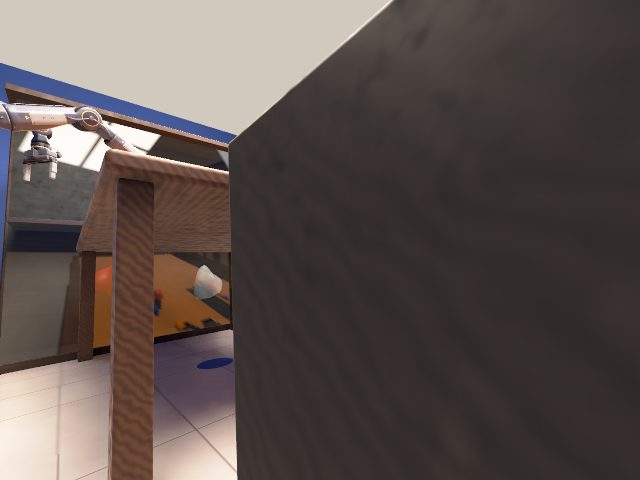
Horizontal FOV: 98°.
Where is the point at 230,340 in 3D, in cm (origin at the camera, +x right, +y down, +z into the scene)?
(-63.8, 71.6, 197.1)

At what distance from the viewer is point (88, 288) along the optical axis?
1722 millimetres

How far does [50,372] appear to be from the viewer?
1.49m

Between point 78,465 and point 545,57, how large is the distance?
110.9 centimetres

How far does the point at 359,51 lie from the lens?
0.20 metres

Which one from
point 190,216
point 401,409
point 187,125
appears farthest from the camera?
point 187,125

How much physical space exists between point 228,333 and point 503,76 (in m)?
2.40

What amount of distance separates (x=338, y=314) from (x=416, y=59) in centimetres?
17.7

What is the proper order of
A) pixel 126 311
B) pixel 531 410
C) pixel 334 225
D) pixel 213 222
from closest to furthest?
pixel 531 410, pixel 334 225, pixel 126 311, pixel 213 222

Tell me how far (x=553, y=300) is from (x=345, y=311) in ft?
0.40

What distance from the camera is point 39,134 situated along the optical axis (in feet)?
4.13

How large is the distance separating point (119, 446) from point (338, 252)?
0.65 meters

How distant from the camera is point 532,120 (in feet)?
0.41

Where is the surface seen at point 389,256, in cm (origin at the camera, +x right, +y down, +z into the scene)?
(4.5, 1.1, 17.8)

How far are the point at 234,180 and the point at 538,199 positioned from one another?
30.8 centimetres

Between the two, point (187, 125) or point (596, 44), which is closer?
point (596, 44)

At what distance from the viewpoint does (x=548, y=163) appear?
12.0 centimetres

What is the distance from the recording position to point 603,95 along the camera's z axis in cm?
10.9

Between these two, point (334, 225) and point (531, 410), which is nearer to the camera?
point (531, 410)

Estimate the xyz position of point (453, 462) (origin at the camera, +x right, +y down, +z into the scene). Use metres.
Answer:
(0.070, 0.117, 0.145)

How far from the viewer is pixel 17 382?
1.36 meters

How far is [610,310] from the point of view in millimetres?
105

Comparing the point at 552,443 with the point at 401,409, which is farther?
the point at 401,409
